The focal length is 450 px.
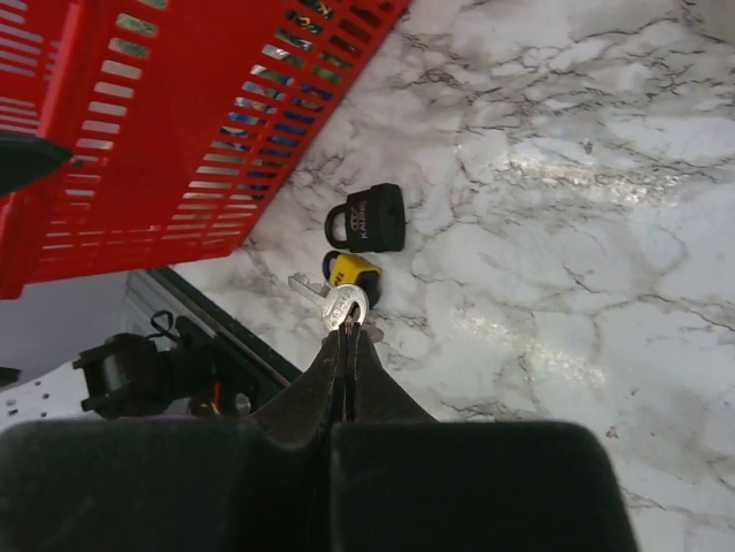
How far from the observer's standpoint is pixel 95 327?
2.497 ft

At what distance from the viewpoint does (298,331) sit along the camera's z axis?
48.2cm

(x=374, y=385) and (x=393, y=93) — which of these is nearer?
(x=374, y=385)

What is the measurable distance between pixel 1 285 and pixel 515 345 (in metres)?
0.406

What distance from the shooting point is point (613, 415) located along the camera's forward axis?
28.3 cm

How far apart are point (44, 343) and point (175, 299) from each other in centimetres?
24.4

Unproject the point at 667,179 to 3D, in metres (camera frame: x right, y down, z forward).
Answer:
(0.175, -0.058, 0.262)

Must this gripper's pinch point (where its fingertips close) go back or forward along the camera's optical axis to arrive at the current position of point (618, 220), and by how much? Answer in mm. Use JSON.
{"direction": "forward", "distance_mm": 131}

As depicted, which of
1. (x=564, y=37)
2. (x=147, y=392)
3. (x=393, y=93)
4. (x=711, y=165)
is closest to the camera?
(x=711, y=165)

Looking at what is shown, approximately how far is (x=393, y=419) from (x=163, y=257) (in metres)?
0.453

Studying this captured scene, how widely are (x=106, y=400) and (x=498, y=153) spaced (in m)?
0.445

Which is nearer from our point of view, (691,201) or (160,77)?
(691,201)

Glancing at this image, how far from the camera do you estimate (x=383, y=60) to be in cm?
39.8

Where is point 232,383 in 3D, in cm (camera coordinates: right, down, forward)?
(-17.0, 13.0, 55.6)

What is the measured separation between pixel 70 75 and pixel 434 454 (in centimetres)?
31.7

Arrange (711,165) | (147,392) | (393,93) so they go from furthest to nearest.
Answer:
1. (147,392)
2. (393,93)
3. (711,165)

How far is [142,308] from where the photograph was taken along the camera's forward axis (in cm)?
73.7

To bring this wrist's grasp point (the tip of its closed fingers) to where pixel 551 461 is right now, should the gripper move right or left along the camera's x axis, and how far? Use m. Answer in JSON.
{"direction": "right", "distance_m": 0.019}

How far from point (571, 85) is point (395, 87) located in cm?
15.1

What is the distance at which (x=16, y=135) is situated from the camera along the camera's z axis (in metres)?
0.180

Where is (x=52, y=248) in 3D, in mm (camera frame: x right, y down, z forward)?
(-263, -24, 368)

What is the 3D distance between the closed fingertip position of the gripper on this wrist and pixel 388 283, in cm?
25.2

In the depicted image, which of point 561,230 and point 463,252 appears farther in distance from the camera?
point 463,252

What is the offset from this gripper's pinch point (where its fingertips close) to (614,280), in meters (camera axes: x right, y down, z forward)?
(0.160, -0.019, 0.133)

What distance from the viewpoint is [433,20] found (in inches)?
14.32

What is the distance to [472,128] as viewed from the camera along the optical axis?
1.127 ft

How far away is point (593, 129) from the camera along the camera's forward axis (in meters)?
0.288
